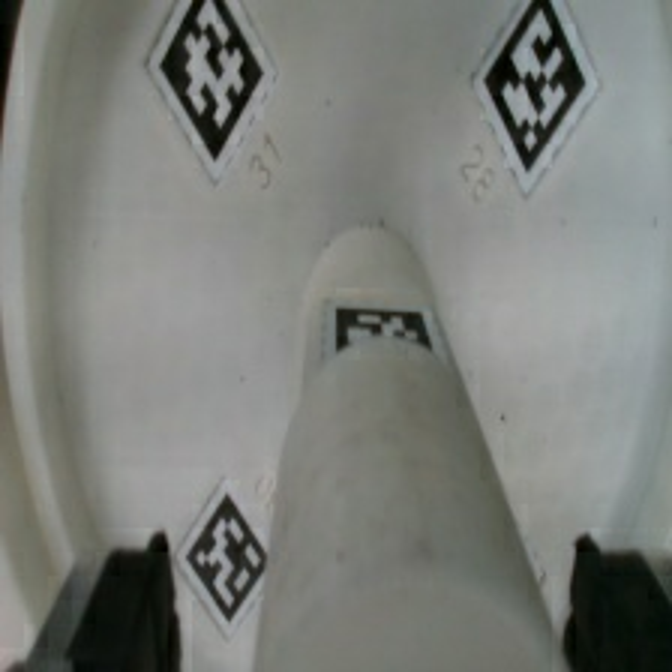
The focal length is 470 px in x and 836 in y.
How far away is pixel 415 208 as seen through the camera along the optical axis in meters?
0.137

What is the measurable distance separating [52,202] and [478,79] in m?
0.120

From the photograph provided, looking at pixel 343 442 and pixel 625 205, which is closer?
pixel 343 442

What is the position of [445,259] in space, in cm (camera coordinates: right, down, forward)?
(3.1, -1.2, 14.0)

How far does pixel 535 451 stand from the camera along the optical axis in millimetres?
152

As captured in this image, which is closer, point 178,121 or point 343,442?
point 343,442

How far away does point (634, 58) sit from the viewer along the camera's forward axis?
129 mm

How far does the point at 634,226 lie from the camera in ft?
0.453

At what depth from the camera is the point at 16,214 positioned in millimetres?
125

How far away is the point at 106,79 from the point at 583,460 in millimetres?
156

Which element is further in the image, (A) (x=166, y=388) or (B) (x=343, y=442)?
(A) (x=166, y=388)

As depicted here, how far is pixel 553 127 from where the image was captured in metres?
0.133

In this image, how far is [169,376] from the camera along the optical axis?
0.481 ft

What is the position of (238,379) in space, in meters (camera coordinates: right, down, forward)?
(-0.032, 0.009, 0.147)

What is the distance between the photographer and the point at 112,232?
138mm

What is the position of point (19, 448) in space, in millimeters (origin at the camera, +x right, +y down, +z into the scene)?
(-93, 19, 138)

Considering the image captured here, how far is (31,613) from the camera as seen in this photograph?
143 mm

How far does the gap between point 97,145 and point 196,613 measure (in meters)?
0.091

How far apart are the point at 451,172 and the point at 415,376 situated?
0.067 meters

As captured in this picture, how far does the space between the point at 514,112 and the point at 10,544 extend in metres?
0.162

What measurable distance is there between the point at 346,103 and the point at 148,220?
0.197 ft
